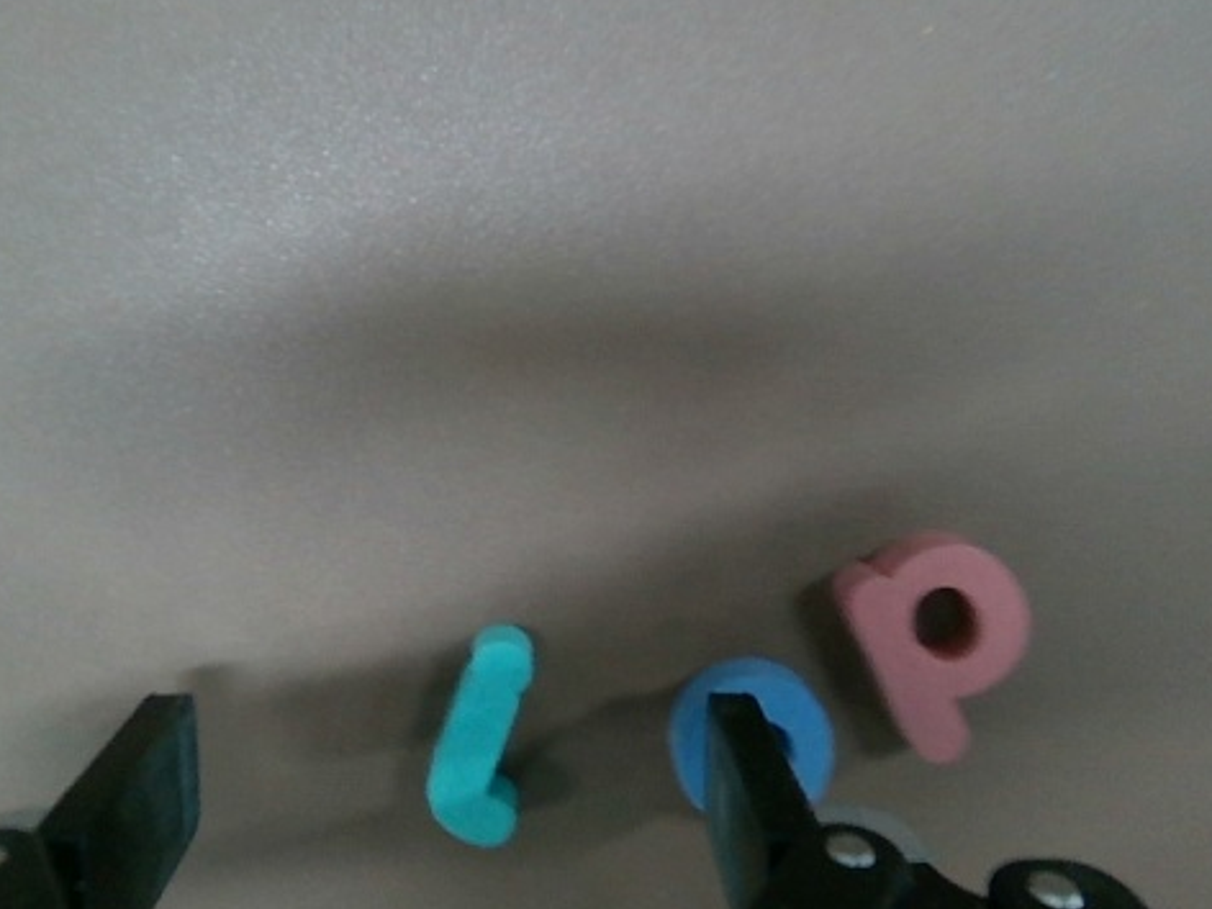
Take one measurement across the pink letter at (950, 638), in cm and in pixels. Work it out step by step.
Actual span ≈ 2.7 cm
Endpoints: (875, 675), (1025, 602)
Span in pixels = √((1025 − 875)² + (675 − 602)²) = 167 px
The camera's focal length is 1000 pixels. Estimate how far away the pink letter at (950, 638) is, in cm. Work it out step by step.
Depth = focal length × actual span / span in pixels = 1000 × 2.7 / 167 = 16.2 cm
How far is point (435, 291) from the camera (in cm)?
15.6
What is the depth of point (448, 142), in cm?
15.4
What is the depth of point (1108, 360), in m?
0.158
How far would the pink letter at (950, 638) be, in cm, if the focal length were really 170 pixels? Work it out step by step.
Depth = focal length × actual span / span in pixels = 170 × 2.7 / 167 = 2.7 cm
